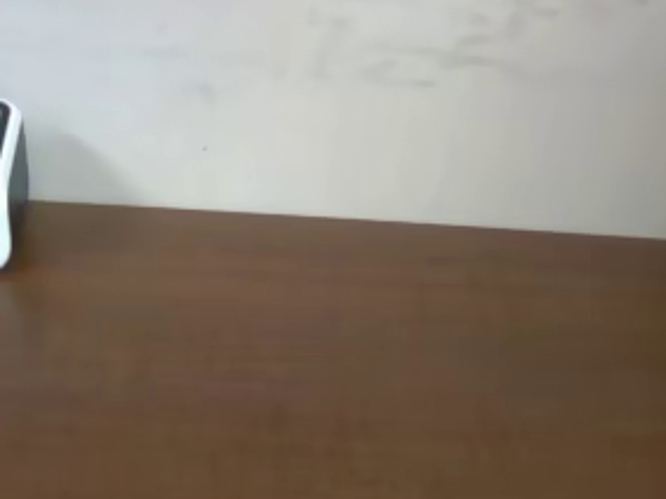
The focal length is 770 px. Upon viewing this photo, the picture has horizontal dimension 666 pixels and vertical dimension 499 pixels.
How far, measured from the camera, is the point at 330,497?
1.128ft

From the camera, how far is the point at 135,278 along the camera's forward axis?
520 millimetres

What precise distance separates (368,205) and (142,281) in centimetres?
20.4

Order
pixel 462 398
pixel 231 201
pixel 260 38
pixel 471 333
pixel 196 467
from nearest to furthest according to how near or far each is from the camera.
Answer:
pixel 196 467
pixel 462 398
pixel 471 333
pixel 260 38
pixel 231 201

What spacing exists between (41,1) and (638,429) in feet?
1.634

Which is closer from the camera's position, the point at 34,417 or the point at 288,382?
the point at 34,417

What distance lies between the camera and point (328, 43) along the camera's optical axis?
0.578 meters

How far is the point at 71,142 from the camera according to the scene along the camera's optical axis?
0.613m

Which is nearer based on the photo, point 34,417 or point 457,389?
point 34,417

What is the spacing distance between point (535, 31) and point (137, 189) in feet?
1.091

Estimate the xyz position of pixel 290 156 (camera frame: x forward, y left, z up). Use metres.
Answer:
(0.615, 0.034, 0.074)

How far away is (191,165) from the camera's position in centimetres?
62.1

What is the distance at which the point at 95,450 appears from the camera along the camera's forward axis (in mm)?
360

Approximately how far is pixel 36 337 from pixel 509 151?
0.378 meters

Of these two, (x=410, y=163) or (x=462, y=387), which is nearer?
(x=462, y=387)

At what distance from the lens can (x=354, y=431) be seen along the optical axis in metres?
0.388

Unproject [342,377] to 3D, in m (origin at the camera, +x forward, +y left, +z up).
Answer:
(0.431, -0.005, -0.073)

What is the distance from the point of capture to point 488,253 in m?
0.597

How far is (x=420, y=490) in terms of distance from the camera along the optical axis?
1.159 feet

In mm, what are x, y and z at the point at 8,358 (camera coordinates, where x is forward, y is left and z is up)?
(425, 185, -63)

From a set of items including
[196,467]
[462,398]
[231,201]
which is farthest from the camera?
[231,201]

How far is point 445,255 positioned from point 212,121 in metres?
0.209

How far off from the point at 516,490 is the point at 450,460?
3.5cm
